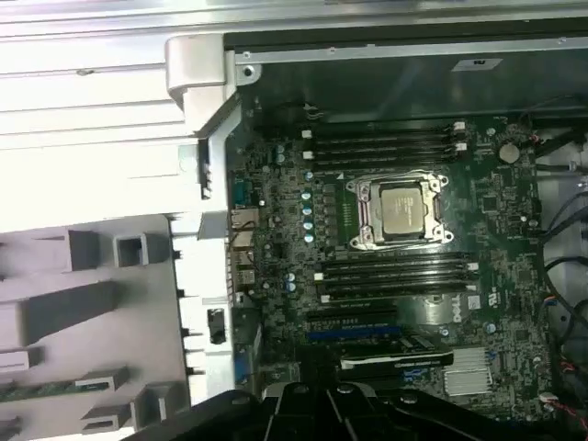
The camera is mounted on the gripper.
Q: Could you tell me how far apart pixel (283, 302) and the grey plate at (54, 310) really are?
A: About 0.189 meters.
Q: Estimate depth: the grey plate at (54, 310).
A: About 0.266 meters.
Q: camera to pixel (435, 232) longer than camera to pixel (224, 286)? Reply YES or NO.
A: YES.
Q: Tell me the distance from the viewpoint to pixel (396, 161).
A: About 0.361 meters.
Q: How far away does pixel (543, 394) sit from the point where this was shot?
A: About 0.356 meters.
